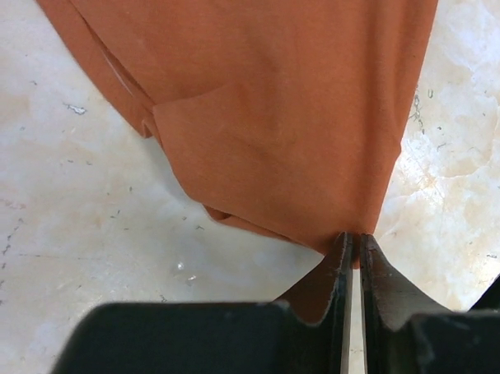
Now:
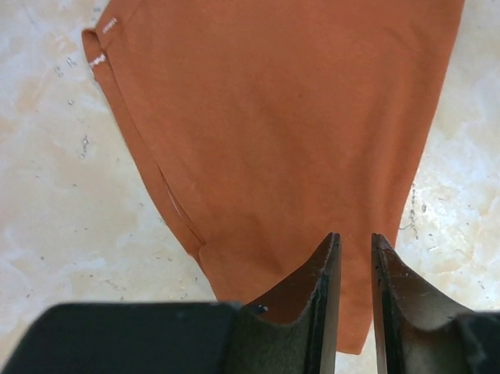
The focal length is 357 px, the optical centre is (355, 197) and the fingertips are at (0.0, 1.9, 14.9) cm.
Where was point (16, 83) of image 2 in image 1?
out of view
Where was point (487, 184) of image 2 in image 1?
out of view
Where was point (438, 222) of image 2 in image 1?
[449, 112]
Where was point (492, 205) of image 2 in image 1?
out of view
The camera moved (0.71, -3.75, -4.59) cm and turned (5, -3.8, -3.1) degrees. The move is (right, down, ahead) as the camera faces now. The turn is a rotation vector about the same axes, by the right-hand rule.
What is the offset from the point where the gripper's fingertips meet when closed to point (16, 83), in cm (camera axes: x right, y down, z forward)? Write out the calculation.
Match in image 1: out of view, so can't triangulate
Estimated depth ≈ 16.4 cm
Right of the camera = (x − centre x) × depth ÷ focal length = (16 − 355) × 16.4 ÷ 357 = -15.6 cm
Down from the camera = (y − centre y) × depth ÷ focal length = (83 − 197) × 16.4 ÷ 357 = -5.2 cm
Offset = (right, down, depth) − fingertips = (-15.6, -5.2, 16.4) − (0.0, 1.9, 14.9) = (-15.6, -7.1, 1.5) cm
If I closed now, would that point be between the fingertips? no
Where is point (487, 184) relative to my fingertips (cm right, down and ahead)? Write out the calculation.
Match in image 1: out of view, so can't triangulate
Estimated depth ≈ 21.7 cm
Right of the camera = (x − centre x) × depth ÷ focal length = (487 − 355) × 21.7 ÷ 357 = 8.0 cm
Down from the camera = (y − centre y) × depth ÷ focal length = (184 − 197) × 21.7 ÷ 357 = -0.8 cm
Offset = (right, down, depth) − fingertips = (8.0, -0.8, 21.7) − (0.0, 1.9, 14.9) = (8.0, -2.7, 6.8) cm
If I closed now, would that point be between the fingertips? no
